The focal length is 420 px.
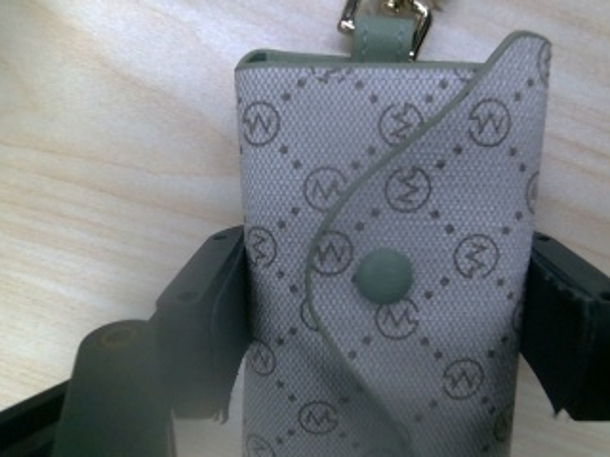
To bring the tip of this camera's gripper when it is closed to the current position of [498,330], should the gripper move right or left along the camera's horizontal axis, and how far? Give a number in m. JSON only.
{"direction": "right", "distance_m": 0.018}

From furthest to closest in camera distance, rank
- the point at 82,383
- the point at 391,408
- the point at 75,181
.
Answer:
the point at 75,181 > the point at 391,408 > the point at 82,383

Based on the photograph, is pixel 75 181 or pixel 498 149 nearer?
pixel 498 149

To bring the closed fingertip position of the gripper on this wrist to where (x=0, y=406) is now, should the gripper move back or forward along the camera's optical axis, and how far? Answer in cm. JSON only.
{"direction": "forward", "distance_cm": 1.9}

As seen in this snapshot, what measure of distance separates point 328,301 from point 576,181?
2.79 inches

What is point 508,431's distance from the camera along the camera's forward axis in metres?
0.079

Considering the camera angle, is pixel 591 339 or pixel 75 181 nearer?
pixel 591 339

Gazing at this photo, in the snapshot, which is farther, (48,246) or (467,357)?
(48,246)

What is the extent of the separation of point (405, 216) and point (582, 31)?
67 mm

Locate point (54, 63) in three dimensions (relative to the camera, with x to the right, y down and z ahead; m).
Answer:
(-0.061, -0.041, 0.106)

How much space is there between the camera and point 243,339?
0.274ft

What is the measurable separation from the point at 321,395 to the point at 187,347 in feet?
0.091

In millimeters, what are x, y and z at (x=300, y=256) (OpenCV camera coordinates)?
(-1, 5, 75)

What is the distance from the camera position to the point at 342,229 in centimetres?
7.3

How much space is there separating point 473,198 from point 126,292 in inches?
3.69

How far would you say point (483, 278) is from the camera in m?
0.071

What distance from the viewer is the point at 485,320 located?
73 mm

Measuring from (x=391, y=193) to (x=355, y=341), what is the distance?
0.028 metres

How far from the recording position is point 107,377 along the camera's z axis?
0.058 meters

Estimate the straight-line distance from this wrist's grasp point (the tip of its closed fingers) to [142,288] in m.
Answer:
0.063

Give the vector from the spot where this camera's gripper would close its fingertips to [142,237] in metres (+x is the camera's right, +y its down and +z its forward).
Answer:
(-0.061, -0.004, 0.002)

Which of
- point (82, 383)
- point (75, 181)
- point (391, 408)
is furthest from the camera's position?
point (75, 181)

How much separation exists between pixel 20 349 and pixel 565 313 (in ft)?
0.458

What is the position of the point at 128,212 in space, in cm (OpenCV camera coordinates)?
(-4.6, -0.4, 11.2)

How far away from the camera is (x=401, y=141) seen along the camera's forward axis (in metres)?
0.069

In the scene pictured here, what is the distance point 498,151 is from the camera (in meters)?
0.067

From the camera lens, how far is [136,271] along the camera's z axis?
0.115m
